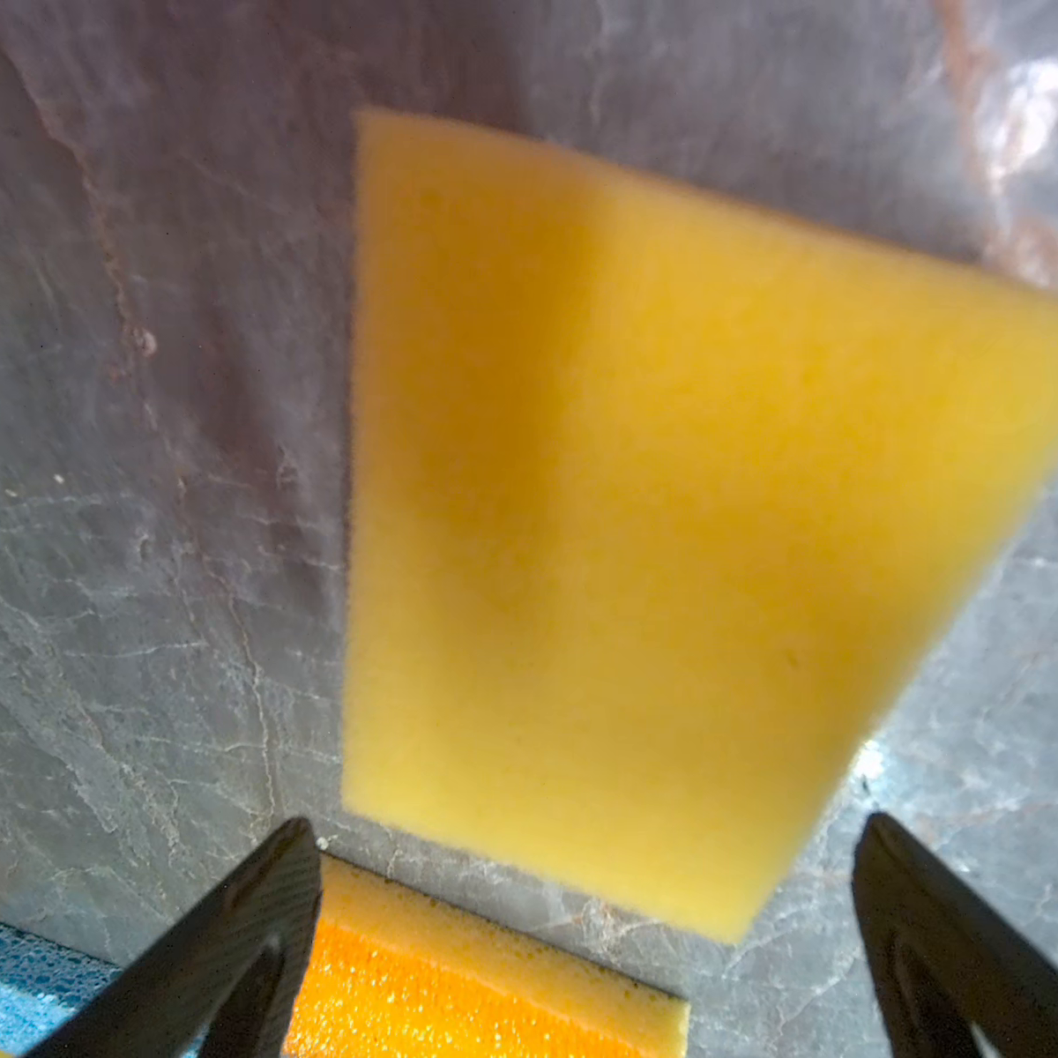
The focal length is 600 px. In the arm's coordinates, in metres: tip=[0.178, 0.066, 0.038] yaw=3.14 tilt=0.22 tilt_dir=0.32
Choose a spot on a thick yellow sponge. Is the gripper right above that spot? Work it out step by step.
Thick yellow sponge: pixel (428, 982)
Going straight down, the gripper lands at: (604, 702)
Offset right in the picture ≈ -0.040 m
Offset up in the picture ≈ -0.082 m
Picture right, in the arm's axes = (cos(yaw), sin(yaw)) = (cos(3.14), sin(3.14)) = (-1.000, 0.002)
Picture up, in the arm's axes = (-sin(yaw), cos(yaw)) = (-0.002, -1.000)
Move = offset right · picture right + offset up · picture up = -0.040 · (-1.000, 0.002) + (-0.082) · (-0.002, -1.000) = (0.040, 0.082) m
New position = tip + move = (0.178, 0.066) + (0.040, 0.082) = (0.218, 0.148) m
Length of the move = √(0.040² + 0.082²) = 0.091 m
Lined up (within 0.02 m)? 0.091 ≥ 0.02, so no
